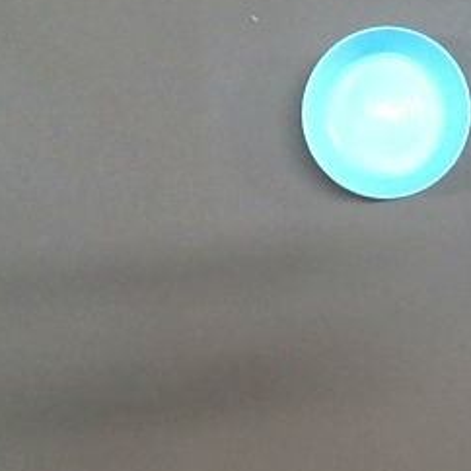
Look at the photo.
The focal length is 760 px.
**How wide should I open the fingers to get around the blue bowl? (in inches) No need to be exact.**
5

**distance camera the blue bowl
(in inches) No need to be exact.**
22

